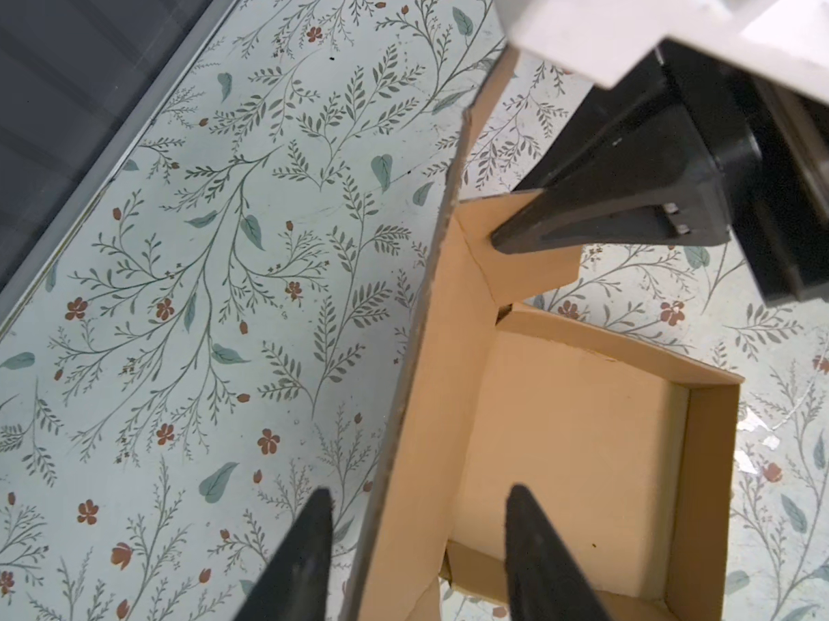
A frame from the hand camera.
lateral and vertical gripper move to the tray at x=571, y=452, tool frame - Right: 10.3cm and down: 16.2cm.
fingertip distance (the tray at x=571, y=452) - 24.6cm.
